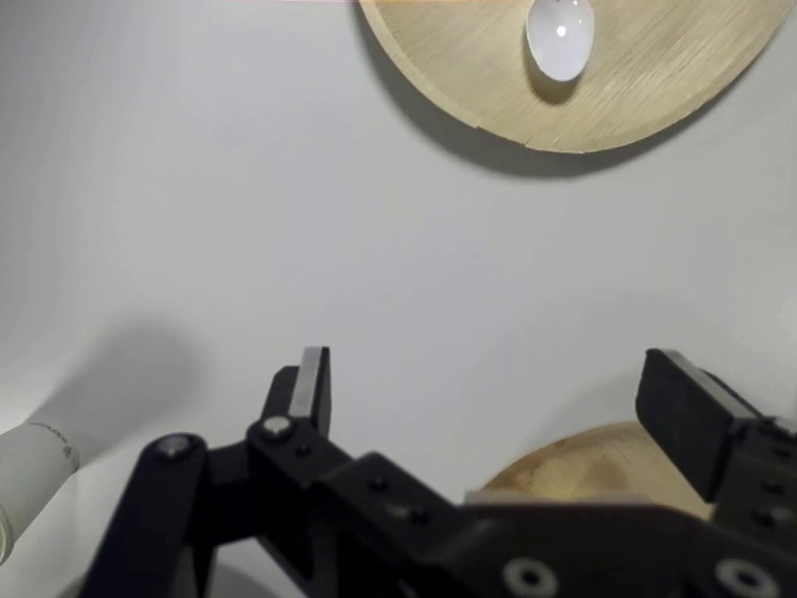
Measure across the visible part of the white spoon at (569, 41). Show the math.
Real size ≈ 3.7 cm
Opposite edges: (527, 41), (592, 41)
Size in the image = 592 − 527 = 65 px
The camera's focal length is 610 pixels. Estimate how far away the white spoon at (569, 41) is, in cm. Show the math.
Depth = focal length × real size / size in the image = 610 × 3.7 / 65 = 34.7 cm
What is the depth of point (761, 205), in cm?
37.7
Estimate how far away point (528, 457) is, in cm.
42.4
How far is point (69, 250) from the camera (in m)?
0.413
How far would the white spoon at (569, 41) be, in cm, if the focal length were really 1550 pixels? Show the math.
Depth = focal length × real size / size in the image = 1550 × 3.7 / 65 = 88.2 cm
